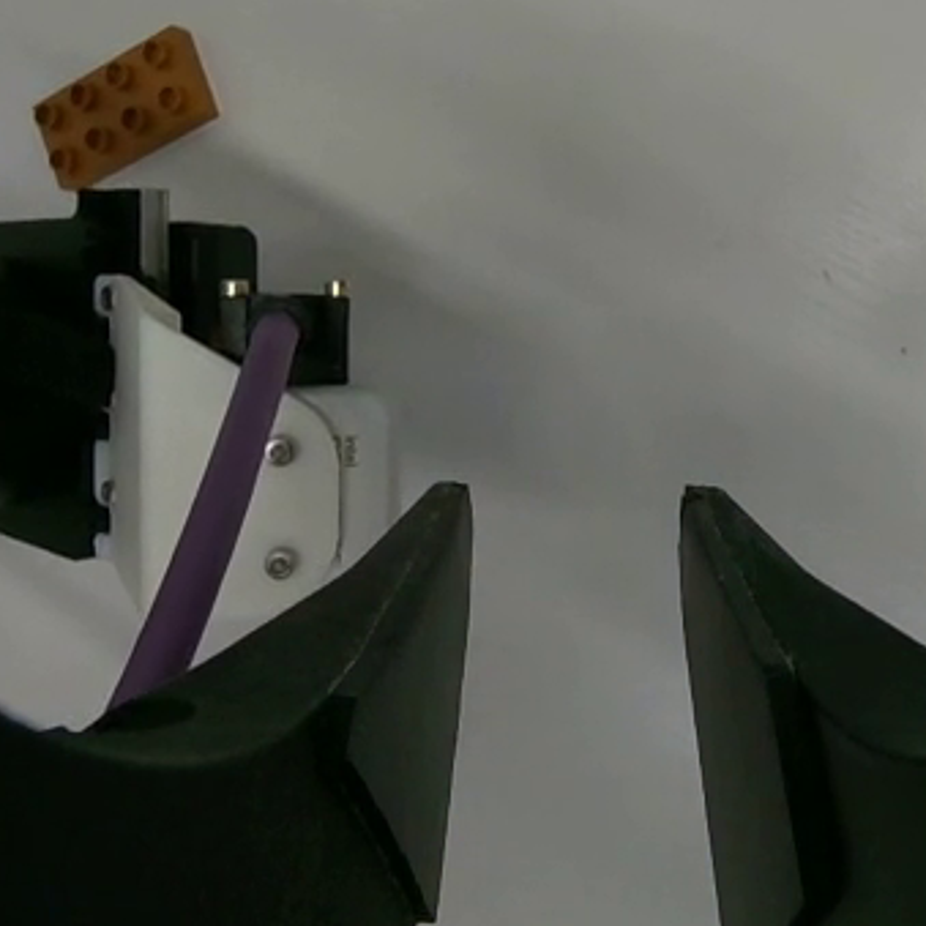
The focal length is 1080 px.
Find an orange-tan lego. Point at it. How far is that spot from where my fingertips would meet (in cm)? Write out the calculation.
Where the fingertips would meet: pixel (573, 508), depth: about 14.9 cm
Orange-tan lego: pixel (146, 99), depth: about 35.3 cm
Ahead = object depth - fingertip depth = 35.3 - 14.9 = 20.4 cm
Right of the fingertips: about -14.5 cm
Down from the fingertips: about -10.5 cm
Distance = sqrt(ahead^2 + right^2 + down^2) = sqrt(20.4^2 + (-14.5)^2 + (-10.5)^2) = 27.1 cm
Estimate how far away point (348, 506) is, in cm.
19.1
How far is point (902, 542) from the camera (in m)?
0.30
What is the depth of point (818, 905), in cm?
6.8
